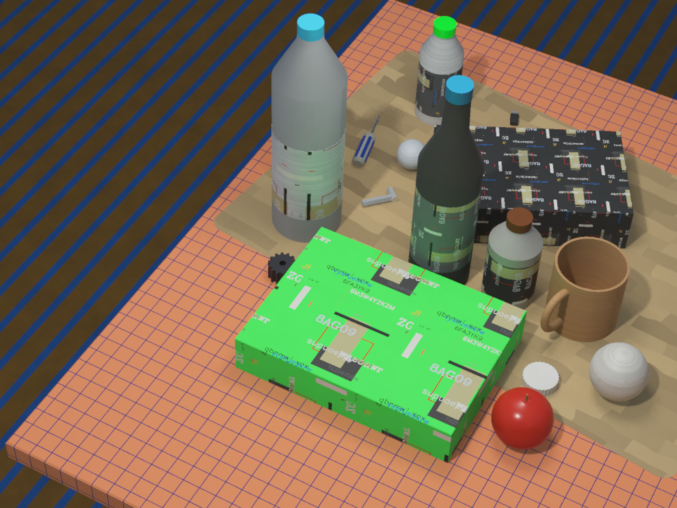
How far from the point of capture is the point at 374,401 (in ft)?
5.402

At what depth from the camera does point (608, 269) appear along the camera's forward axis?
1.794 m

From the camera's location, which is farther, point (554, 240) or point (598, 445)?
point (554, 240)

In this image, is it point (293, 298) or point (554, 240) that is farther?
point (554, 240)

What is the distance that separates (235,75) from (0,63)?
51.2cm

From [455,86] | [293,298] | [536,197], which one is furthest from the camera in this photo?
[536,197]

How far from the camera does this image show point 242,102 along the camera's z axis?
3.209 metres

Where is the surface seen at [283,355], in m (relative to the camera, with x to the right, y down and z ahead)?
(-0.061, 0.113, 1.685)

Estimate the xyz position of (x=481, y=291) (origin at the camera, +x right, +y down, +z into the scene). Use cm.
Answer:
(17.3, 4.6, 182.6)

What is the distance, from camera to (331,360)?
5.518 feet

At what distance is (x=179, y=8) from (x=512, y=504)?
205.7cm

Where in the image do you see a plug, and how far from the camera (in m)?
[514,118], 2.037 m

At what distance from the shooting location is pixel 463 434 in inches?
66.01

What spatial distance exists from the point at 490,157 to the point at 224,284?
37.4cm

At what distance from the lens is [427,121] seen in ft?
6.663

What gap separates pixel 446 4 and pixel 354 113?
1486 mm

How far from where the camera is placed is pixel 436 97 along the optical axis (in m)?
1.995

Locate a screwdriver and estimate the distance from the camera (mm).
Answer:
(364, 147), 1973 mm

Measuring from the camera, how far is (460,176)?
1685mm
